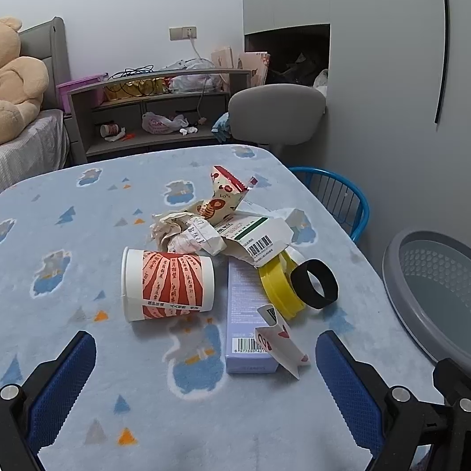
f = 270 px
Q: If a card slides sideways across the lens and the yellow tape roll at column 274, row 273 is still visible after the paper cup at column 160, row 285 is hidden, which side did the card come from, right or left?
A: left
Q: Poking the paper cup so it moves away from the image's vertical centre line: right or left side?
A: right
